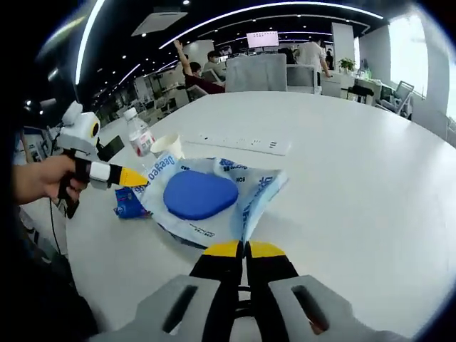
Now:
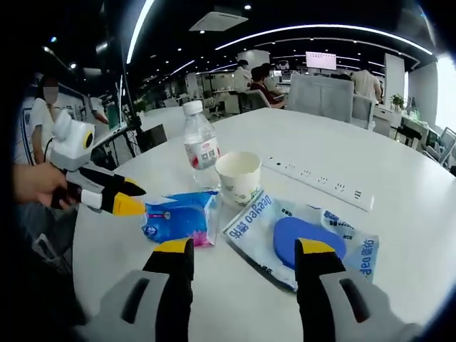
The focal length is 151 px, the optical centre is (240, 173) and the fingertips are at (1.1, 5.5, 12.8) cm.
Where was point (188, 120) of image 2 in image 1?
[129, 124]
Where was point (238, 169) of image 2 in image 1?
[164, 145]
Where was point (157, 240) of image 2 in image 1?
[124, 216]
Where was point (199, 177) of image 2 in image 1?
[144, 162]
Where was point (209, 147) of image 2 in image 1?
[145, 138]
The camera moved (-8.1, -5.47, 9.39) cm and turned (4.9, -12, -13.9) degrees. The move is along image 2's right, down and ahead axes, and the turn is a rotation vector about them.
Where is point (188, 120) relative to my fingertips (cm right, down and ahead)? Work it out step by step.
In image 1: (129, 124)
Lens distortion: too large to triangulate
Estimated depth ~ 23.5 cm
Right of the camera ~ -8.8 cm
Down from the camera ~ -9.0 cm
Offset = (right, down, depth) - fingertips = (-8.8, -9.0, 23.5) - (1.1, 5.5, 12.8) = (-9.9, -14.5, 10.7) cm
Between the fingers? no
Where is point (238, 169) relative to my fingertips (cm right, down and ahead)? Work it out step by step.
In image 1: (164, 145)
Lens distortion: too large to triangulate
Estimated depth ~ 26.1 cm
Right of the camera = (x - centre x) * depth / focal length = (238 - 240) * 26.1 / 151 = -0.3 cm
Down from the camera = (y - centre y) * depth / focal length = (169 - 173) * 26.1 / 151 = -0.7 cm
Offset = (right, down, depth) - fingertips = (-0.3, -0.7, 26.1) - (1.1, 5.5, 12.8) = (-1.4, -6.2, 13.3) cm
Between the fingers? no
